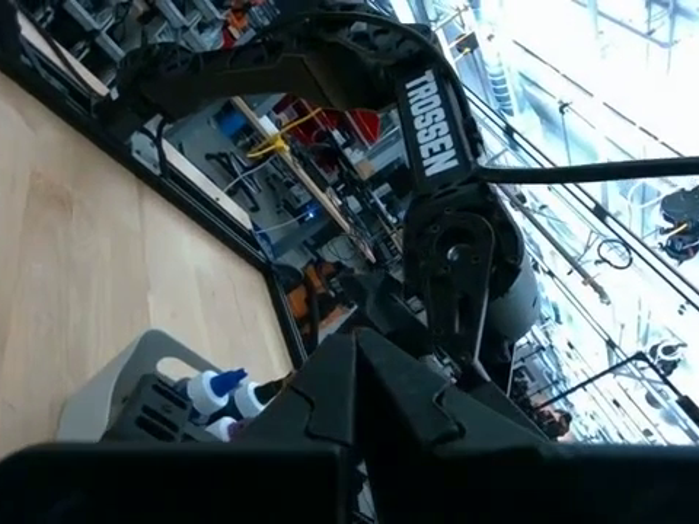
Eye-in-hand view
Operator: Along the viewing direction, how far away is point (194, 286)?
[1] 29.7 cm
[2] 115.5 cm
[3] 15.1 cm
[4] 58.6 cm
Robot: [4]
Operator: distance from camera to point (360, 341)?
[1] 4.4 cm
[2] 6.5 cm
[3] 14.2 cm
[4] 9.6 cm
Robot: [4]
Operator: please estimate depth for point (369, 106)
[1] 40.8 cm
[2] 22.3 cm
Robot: [1]
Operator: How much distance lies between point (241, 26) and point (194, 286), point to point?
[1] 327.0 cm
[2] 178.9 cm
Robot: [2]
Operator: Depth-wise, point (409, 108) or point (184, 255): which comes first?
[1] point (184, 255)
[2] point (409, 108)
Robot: [2]
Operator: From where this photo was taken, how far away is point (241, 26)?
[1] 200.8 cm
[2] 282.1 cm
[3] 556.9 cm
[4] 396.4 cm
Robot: [1]
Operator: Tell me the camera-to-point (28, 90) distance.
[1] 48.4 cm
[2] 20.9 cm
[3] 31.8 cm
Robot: [1]
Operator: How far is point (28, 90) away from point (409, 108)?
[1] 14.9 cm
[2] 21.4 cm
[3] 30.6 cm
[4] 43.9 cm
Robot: [4]
